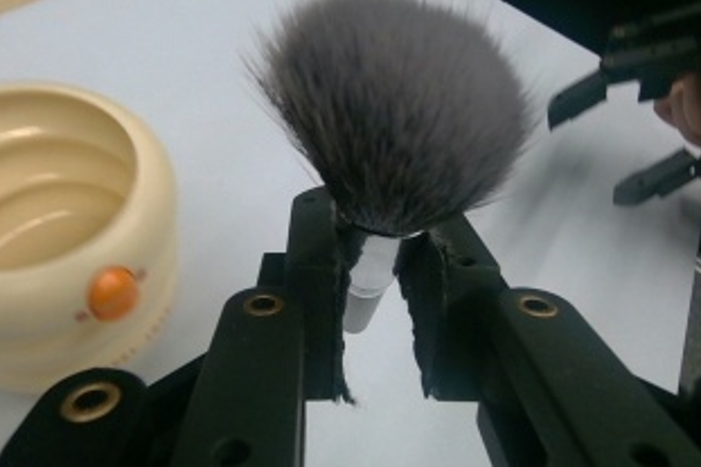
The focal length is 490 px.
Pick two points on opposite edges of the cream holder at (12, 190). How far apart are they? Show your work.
Physical size: about 12.1 cm
Edge pixels: (13, 84), (13, 389)
Size in the image = 389 - 84 = 305 px
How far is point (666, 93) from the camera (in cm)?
31.5
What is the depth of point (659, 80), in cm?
29.6
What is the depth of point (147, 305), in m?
0.200
